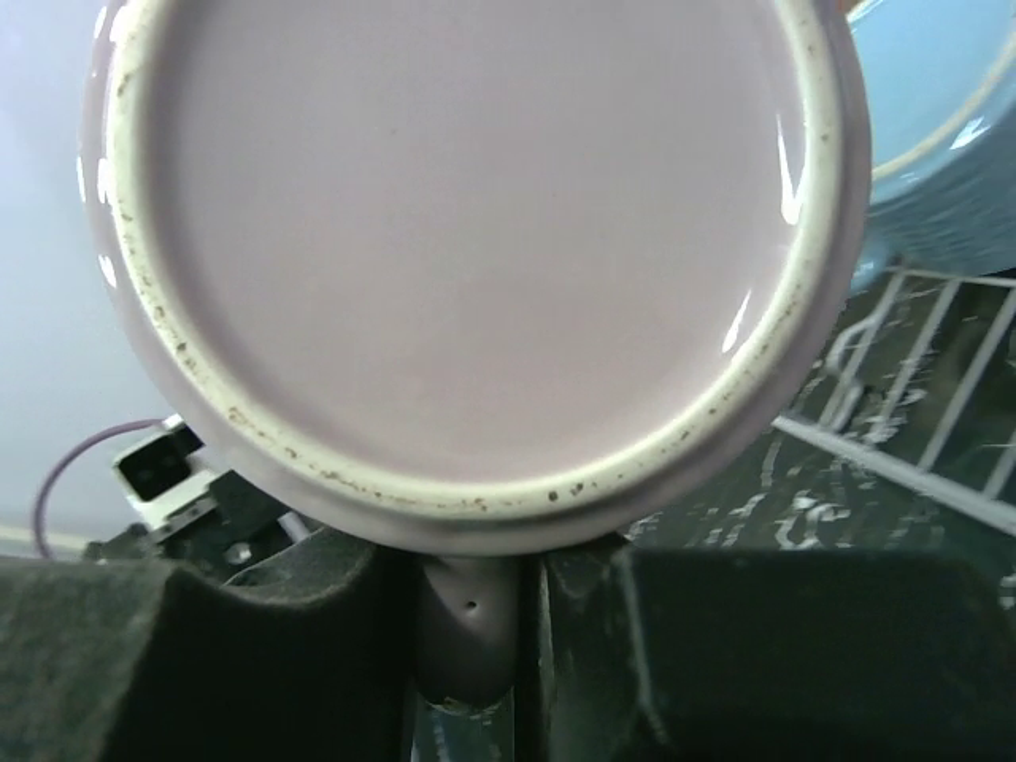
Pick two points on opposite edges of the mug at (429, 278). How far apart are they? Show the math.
Physical span ≈ 9.9 cm
Endpoints: (105, 278), (850, 278)
Span in the image = 850 - 105 = 745 px
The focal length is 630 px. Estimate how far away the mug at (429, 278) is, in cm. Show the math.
Distance from the camera = focal length · physical span / span in the image = 630 · 9.9 / 745 = 8.4 cm
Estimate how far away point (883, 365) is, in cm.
33.2
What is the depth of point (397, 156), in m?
0.082
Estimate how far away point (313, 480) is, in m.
0.078
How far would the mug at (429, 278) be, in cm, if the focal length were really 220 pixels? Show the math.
Distance from the camera = focal length · physical span / span in the image = 220 · 9.9 / 745 = 2.9 cm
